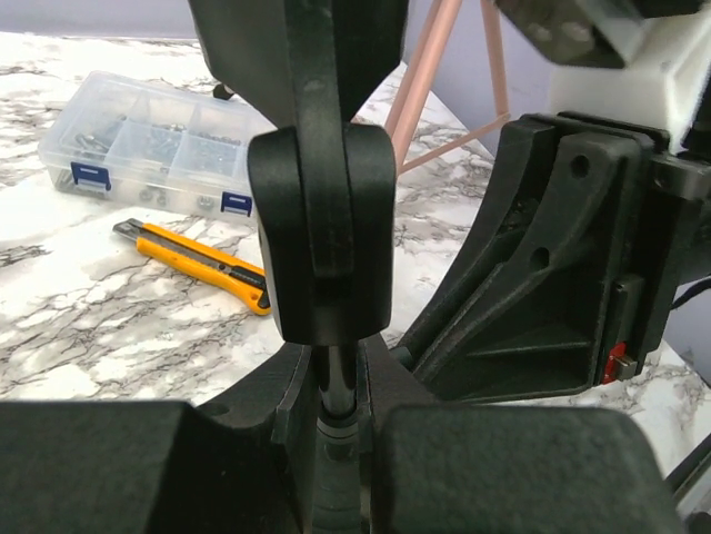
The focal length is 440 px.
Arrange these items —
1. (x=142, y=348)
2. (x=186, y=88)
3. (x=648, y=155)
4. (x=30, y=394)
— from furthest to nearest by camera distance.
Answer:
(x=186, y=88) → (x=142, y=348) → (x=30, y=394) → (x=648, y=155)

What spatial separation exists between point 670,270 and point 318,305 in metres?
0.129

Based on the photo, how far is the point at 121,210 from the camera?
1.253 feet

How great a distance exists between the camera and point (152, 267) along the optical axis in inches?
14.04

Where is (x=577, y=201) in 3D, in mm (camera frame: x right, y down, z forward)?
(71, -23, 140)

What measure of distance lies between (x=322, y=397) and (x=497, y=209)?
0.338 feet

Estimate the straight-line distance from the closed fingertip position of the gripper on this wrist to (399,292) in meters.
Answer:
0.276

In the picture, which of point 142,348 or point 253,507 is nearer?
point 253,507

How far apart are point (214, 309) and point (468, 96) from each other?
1.776 feet

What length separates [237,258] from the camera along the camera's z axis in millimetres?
368

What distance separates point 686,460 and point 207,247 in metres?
0.475

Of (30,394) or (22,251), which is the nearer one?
(30,394)

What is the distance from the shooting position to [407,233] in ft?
1.564

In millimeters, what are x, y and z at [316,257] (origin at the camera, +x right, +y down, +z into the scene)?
(-8, -3, 77)

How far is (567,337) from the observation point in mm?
170

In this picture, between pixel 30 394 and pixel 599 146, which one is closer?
pixel 599 146

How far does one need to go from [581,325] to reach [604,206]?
4.9 cm

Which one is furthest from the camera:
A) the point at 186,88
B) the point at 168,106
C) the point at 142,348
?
the point at 186,88

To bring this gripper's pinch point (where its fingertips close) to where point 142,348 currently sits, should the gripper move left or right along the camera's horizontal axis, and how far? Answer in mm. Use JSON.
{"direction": "left", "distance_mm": 150}

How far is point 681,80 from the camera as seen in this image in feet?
0.440

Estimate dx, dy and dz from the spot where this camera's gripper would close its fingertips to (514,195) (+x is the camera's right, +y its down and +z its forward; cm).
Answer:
(6.6, -4.8, 1.6)

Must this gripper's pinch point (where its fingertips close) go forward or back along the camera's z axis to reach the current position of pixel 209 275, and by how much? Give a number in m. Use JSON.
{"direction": "forward", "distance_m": 0.205}

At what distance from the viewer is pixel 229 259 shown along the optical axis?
0.365m

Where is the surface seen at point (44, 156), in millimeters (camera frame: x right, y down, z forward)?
(-251, -93, 344)

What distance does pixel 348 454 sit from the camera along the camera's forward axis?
12.2 centimetres

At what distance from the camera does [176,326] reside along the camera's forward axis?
1.089 ft

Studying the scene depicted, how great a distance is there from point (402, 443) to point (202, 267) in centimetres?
34.6
